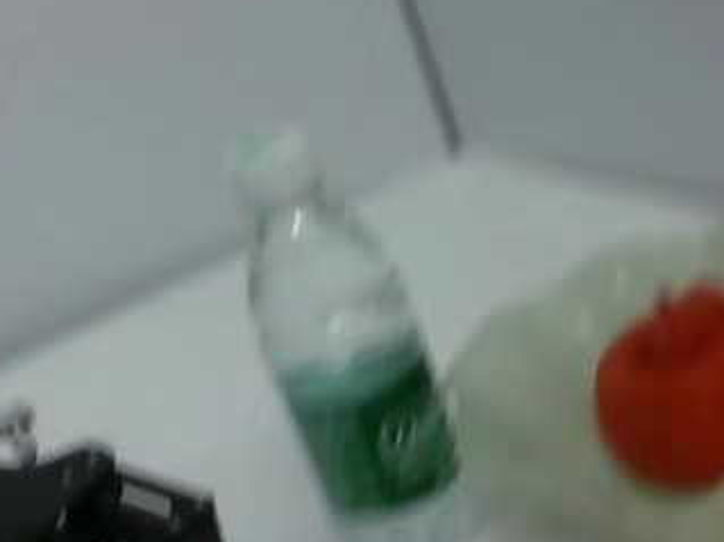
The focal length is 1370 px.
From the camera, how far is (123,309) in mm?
925

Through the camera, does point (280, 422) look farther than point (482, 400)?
Yes

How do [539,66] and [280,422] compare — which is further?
[539,66]

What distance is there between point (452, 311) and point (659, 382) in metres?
0.250

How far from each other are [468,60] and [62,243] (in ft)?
0.988

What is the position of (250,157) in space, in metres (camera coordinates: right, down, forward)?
(-0.040, -0.041, 0.489)

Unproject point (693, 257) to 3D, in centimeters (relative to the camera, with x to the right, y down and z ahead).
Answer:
(14.3, -0.6, 59.3)

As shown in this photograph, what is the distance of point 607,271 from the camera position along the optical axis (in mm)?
600

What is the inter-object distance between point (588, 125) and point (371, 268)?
14.90 inches

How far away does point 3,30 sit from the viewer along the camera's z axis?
34.31 inches

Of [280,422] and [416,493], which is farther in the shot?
[280,422]

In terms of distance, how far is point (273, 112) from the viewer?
95.4 cm

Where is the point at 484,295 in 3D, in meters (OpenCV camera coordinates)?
(0.067, 0.014, 0.752)

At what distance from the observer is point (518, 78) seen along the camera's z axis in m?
0.889

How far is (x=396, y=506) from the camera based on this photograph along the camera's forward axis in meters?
0.518

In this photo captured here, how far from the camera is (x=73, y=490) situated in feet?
1.317

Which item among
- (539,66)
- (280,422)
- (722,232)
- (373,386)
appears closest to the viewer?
(373,386)

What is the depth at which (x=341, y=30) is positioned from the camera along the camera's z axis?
956mm

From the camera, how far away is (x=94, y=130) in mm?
910

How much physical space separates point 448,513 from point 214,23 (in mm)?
490

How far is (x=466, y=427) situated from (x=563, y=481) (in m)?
0.048

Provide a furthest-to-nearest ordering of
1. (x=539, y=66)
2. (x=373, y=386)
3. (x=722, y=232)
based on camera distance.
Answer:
1. (x=539, y=66)
2. (x=722, y=232)
3. (x=373, y=386)

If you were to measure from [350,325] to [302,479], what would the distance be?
0.154 meters
